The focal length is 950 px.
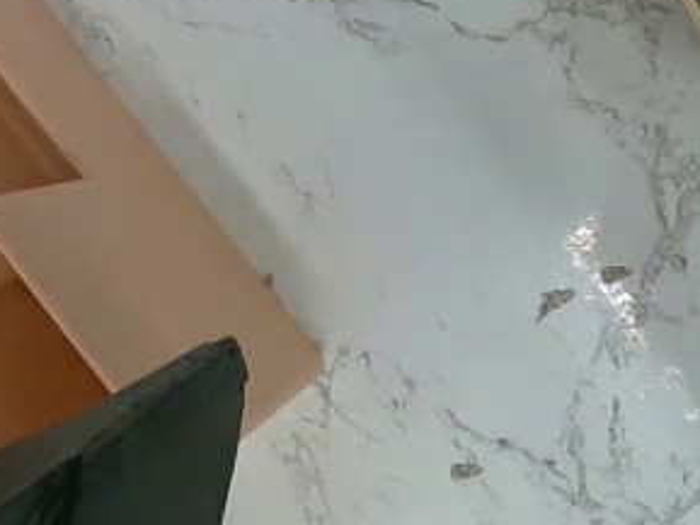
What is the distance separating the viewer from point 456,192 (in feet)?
0.929

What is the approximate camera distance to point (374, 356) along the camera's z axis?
0.303m

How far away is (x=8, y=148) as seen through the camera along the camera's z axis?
30.8 centimetres

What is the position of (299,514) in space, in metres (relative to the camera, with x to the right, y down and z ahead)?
(-0.016, 0.083, 0.324)

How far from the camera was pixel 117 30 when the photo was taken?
0.311 m

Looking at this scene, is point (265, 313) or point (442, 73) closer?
point (442, 73)

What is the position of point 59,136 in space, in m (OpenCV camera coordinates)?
(-0.079, -0.035, 0.277)

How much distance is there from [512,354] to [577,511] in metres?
0.054

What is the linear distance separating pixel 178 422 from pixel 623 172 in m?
0.178

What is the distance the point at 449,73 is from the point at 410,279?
6.4cm

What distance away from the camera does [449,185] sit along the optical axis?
0.929 ft

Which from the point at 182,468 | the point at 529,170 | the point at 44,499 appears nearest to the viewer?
the point at 44,499

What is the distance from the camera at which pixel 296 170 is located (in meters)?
0.299

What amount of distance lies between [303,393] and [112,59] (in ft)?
0.401

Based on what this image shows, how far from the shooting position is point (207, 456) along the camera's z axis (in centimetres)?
13.4

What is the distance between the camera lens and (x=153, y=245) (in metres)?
0.279

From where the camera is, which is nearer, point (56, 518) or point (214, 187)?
point (56, 518)

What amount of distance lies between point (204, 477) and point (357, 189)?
0.170m

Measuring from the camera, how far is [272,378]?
283 mm

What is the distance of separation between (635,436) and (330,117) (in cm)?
13.4

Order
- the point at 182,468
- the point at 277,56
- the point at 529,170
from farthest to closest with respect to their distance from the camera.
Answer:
the point at 277,56
the point at 529,170
the point at 182,468

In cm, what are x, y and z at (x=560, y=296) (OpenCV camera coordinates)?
(6.3, 1.0, 27.8)

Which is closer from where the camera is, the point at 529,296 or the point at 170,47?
the point at 529,296
